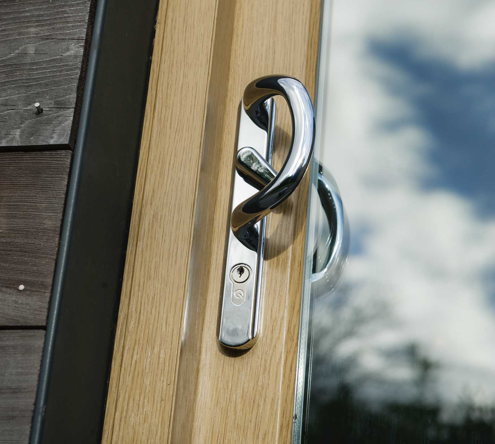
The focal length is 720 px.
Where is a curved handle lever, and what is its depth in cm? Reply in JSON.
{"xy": [260, 200], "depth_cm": 53.0}
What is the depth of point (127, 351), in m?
0.546
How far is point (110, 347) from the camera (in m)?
0.554
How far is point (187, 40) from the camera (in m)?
0.603
